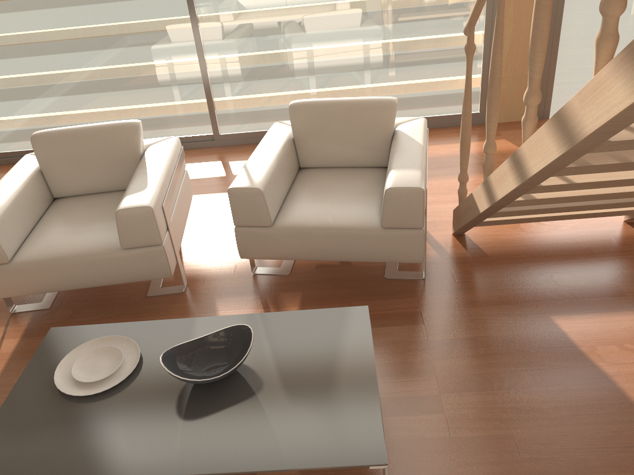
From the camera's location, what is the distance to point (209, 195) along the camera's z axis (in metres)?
3.76

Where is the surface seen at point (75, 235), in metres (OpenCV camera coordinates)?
(-1.15, -0.01, 2.61)

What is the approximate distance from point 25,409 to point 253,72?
3.06m

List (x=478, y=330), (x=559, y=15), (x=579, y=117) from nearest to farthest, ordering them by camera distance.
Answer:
(x=579, y=117) → (x=478, y=330) → (x=559, y=15)

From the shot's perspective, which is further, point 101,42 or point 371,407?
point 101,42

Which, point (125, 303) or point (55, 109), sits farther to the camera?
point (55, 109)

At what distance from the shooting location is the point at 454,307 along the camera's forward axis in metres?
2.52

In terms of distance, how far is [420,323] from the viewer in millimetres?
2443

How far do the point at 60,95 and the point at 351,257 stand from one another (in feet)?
10.1

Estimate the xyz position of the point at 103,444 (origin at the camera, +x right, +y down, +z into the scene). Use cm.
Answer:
(-65, 63, 166)

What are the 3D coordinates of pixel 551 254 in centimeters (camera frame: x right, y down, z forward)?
(120, 9, 280)

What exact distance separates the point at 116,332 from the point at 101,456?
0.58 meters

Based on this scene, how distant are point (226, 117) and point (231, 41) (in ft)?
1.95

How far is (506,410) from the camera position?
6.56ft

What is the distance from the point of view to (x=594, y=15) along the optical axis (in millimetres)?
4001

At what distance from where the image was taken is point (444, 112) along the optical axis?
4.37m

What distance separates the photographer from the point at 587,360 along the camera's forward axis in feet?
7.12

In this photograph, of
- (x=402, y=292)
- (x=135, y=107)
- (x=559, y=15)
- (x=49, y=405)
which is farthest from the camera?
(x=135, y=107)

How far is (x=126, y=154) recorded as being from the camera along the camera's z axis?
2919 mm

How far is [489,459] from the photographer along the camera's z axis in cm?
184

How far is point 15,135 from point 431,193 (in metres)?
3.41

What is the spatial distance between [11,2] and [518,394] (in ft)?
13.8

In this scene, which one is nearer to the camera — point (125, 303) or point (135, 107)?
point (125, 303)
